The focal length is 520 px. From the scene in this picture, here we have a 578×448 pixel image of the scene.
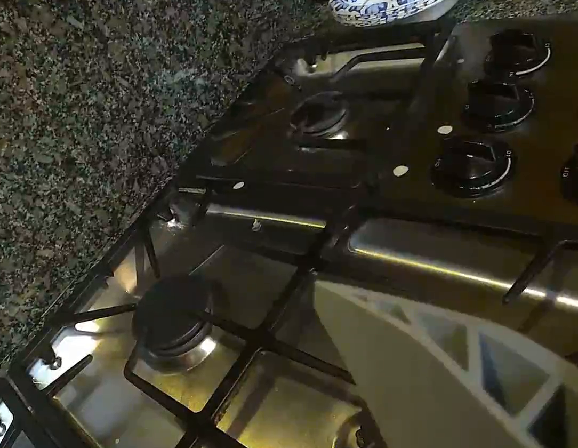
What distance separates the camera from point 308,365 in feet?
1.27

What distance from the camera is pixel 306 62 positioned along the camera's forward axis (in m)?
0.71

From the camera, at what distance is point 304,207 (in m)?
0.50

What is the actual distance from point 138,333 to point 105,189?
0.22 metres

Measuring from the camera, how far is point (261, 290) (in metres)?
0.45

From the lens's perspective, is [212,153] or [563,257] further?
[212,153]

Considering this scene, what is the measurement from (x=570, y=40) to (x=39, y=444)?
1.996ft

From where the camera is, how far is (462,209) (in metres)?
0.43

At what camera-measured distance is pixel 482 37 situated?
0.58 metres

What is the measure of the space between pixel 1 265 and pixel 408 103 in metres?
0.47

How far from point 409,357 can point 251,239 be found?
41.2 centimetres

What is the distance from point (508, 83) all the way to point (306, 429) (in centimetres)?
33.5

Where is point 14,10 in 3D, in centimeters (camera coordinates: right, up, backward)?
(-28.6, 22.8, -48.4)

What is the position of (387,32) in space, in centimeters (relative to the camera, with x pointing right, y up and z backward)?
(12.4, 22.6, -63.6)

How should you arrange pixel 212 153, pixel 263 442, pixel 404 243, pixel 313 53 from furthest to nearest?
pixel 313 53 → pixel 212 153 → pixel 404 243 → pixel 263 442

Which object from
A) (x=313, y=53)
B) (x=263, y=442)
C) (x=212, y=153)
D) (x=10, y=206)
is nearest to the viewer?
(x=263, y=442)

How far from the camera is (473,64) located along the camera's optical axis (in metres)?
0.56

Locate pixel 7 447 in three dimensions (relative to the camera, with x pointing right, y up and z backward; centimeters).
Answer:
(-23.6, -20.4, -41.9)

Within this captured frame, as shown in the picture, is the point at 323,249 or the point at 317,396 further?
the point at 323,249

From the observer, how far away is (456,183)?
0.45m

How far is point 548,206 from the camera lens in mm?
406

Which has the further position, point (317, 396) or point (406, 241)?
point (406, 241)

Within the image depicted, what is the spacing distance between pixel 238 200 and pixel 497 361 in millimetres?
462
